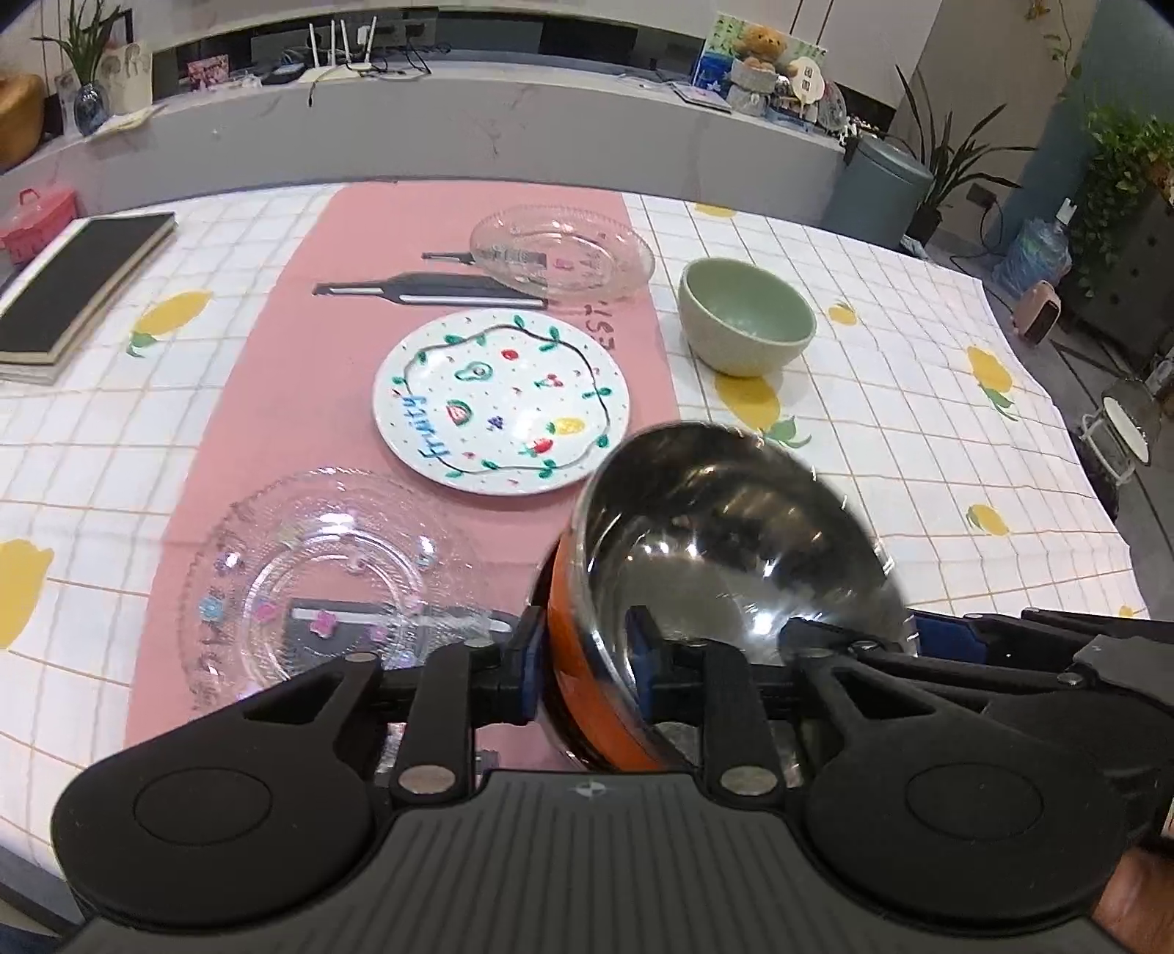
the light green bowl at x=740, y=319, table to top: 0.054 m
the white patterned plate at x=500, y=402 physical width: 0.150 m
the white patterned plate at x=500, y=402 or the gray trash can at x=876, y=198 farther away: the gray trash can
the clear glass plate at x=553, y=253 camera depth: 0.429 m
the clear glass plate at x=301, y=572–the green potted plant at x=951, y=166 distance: 2.120 m
